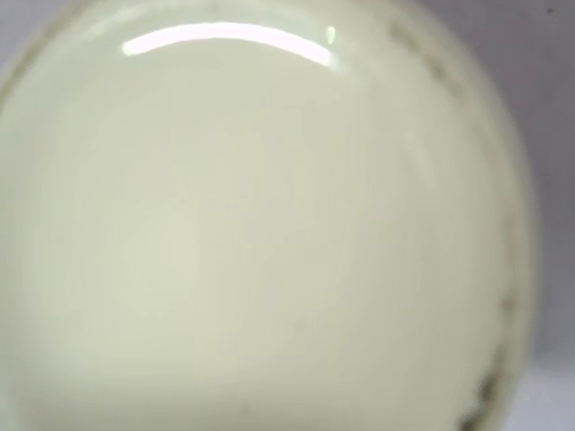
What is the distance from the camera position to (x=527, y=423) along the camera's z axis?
0.136 m

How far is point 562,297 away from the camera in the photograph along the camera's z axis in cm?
13.3

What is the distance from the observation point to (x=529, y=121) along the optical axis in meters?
0.131

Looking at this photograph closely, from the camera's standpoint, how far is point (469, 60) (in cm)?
13.1

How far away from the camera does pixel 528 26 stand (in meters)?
0.129

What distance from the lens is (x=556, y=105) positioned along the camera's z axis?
0.425ft

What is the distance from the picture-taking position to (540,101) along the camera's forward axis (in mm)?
130

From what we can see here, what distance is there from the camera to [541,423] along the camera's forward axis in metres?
0.136
